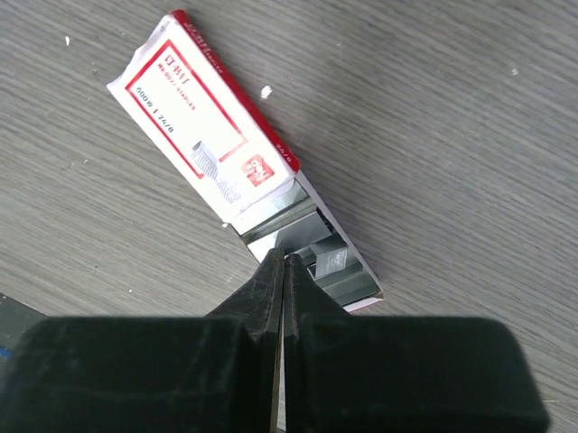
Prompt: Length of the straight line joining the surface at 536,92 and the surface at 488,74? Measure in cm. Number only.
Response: 1.6

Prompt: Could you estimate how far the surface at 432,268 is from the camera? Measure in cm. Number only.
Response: 15.0

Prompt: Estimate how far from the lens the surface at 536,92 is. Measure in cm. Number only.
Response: 11.2

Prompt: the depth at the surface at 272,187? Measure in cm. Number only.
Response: 13.2

